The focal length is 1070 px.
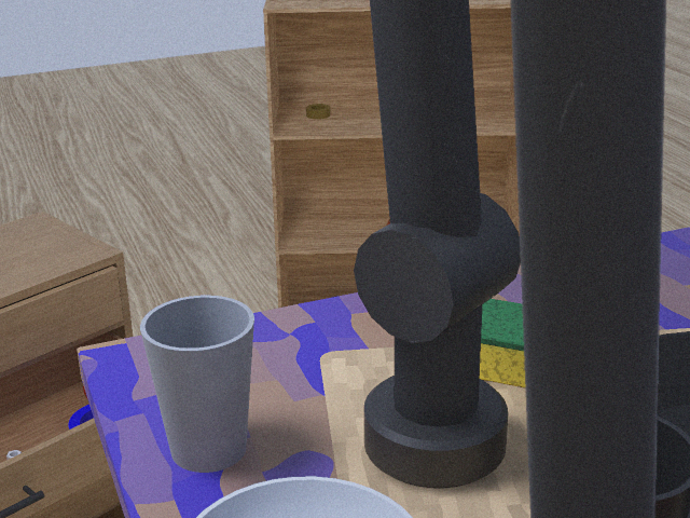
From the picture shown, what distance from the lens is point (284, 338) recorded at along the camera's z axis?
828 millimetres

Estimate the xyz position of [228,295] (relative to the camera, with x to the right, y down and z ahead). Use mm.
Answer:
(-315, 97, 2872)

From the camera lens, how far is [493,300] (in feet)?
2.626

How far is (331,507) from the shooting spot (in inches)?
23.79

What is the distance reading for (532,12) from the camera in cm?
27.4

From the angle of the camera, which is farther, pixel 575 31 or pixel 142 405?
pixel 142 405

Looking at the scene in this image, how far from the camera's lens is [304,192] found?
265.4cm

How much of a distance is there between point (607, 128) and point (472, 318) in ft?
1.189

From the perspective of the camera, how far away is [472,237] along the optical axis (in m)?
0.612

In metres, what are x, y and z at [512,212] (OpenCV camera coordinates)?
(0.397, -0.111, 2.537)

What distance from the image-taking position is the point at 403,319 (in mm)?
620

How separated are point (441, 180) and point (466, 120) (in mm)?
36

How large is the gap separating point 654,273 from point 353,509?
336 millimetres

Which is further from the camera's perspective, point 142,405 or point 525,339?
point 142,405

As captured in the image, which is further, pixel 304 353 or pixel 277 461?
pixel 304 353

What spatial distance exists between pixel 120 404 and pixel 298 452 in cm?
14.1

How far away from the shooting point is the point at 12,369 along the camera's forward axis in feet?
5.417

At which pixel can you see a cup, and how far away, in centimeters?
(202,378), 63.7 centimeters
